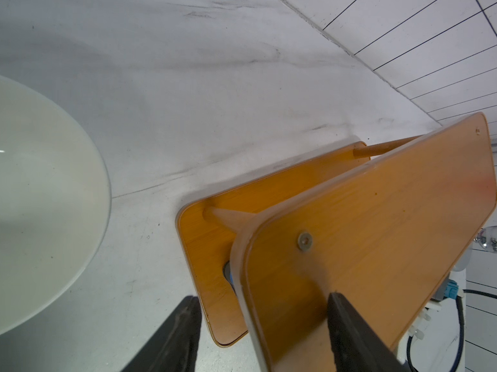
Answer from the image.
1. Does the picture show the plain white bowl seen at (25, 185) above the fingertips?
yes
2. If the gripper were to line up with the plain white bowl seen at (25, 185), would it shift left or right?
left
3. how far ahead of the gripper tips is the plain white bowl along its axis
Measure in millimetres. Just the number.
69
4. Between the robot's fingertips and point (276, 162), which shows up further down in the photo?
the robot's fingertips
